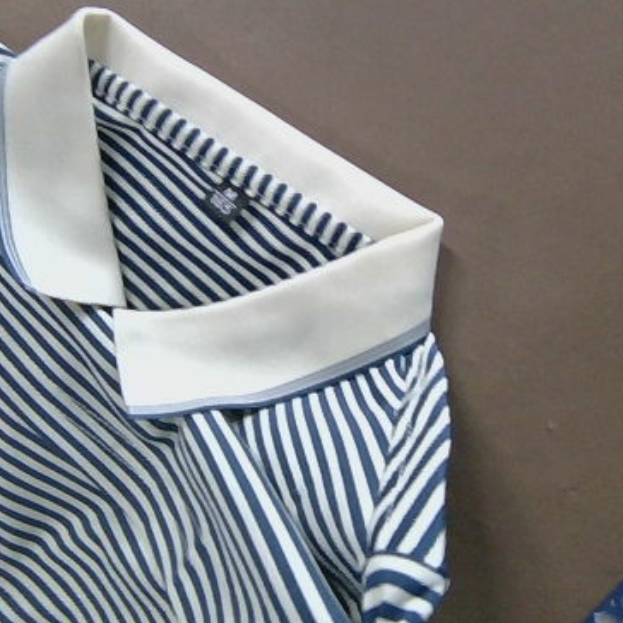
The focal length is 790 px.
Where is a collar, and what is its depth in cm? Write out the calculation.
Location: (266, 344)
Edges: (118, 354), (268, 114)
Span in the image = √((268 - 118)² + (354 - 114)²) = 283 px
Physical span ≈ 10.3 cm
Distance = focal length × physical span / span in the image = 790 × 10.3 / 283 = 28.8 cm
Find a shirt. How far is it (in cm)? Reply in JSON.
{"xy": [103, 382], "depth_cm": 29.1}
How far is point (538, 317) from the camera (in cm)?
29.3
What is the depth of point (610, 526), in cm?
28.7
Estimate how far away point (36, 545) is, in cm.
30.6
